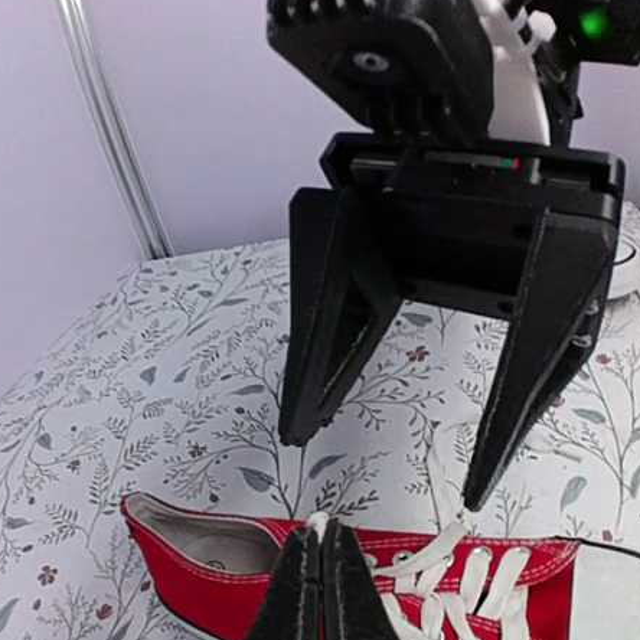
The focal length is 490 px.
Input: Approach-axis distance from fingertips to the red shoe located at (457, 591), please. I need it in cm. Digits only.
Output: 3.7
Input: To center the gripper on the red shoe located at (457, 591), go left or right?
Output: right
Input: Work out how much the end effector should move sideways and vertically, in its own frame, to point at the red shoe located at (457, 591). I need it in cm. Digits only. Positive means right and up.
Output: (5.4, -8.8)
